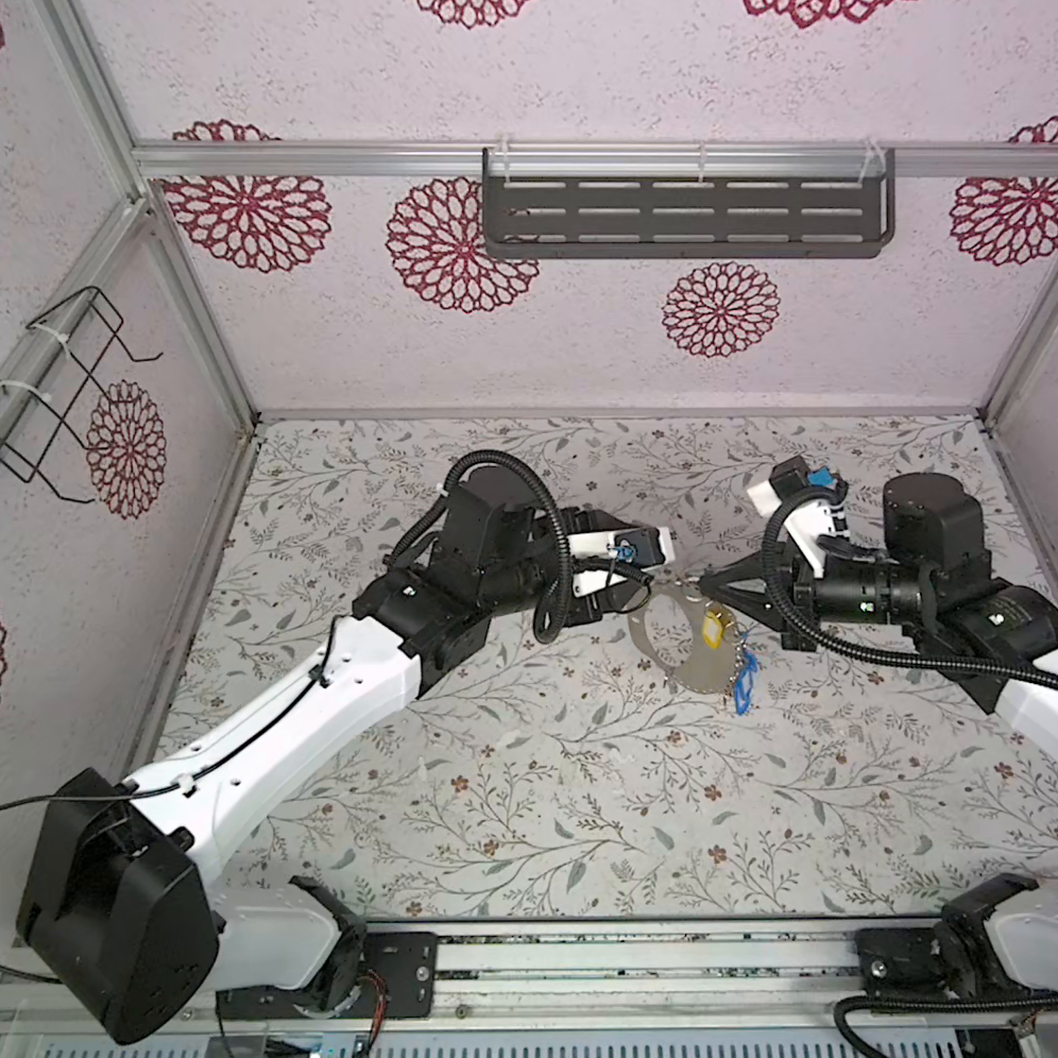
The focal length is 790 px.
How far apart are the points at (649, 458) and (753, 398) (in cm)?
22.1
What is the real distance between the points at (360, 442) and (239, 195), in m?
0.378
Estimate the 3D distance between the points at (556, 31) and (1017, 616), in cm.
73.6
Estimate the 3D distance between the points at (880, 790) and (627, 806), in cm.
28.0
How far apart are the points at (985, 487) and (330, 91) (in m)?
1.013
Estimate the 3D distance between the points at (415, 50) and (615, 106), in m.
0.229
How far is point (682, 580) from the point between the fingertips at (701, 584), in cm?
1.9
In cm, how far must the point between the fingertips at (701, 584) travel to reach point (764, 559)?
6.5
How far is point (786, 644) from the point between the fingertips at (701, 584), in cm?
9.4
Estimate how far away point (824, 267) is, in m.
1.096
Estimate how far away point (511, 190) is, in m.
0.958
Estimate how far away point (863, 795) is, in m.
0.867
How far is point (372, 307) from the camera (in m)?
1.130
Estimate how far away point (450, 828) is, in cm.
84.5
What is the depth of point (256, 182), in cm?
98.2
